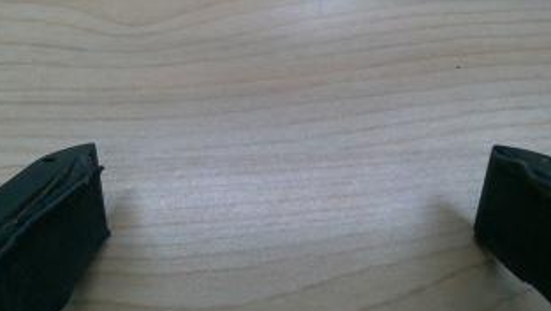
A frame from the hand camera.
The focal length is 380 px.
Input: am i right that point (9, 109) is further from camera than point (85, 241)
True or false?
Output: true
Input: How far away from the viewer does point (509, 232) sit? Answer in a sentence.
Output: The depth is 7.6 centimetres.
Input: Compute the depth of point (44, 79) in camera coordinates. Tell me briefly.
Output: Somewhere near 11.2 centimetres.
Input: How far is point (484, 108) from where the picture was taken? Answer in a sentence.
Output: It's about 11.5 centimetres away.
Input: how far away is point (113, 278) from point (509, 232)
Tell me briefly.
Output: About 8.7 centimetres, straight-line.
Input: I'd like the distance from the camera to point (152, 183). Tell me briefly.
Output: Close to 10.1 centimetres.
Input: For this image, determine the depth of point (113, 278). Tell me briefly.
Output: 9.1 centimetres, roughly.
